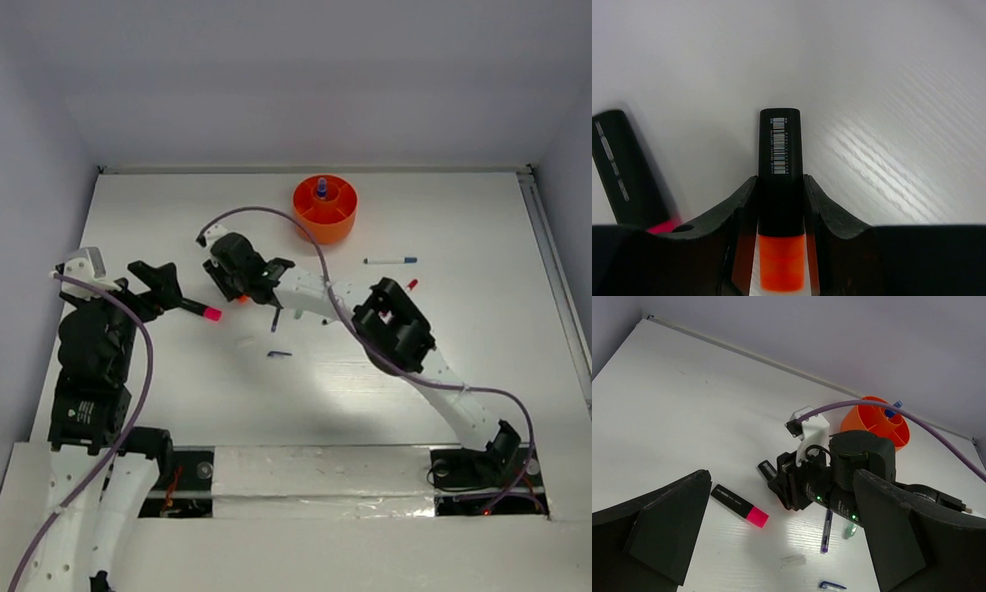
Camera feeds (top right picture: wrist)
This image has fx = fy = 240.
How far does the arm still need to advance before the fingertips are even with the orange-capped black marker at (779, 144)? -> 1.0 cm
